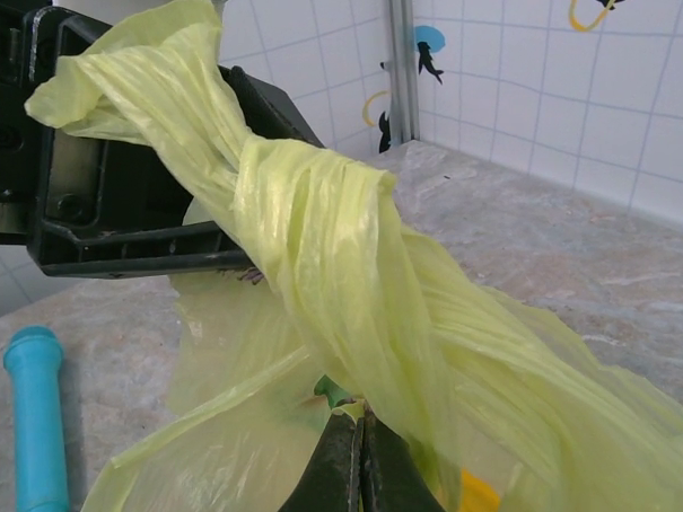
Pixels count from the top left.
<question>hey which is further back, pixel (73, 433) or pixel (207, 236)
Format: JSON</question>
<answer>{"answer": "pixel (73, 433)"}</answer>
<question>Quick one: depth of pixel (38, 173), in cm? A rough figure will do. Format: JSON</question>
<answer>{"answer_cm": 13}</answer>
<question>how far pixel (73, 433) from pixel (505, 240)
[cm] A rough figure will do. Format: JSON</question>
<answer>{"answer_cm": 48}</answer>
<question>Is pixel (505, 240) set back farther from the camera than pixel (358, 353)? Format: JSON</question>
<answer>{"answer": true}</answer>
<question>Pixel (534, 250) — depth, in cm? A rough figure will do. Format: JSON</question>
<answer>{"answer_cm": 49}</answer>
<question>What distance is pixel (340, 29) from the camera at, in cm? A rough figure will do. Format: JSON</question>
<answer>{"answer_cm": 70}</answer>
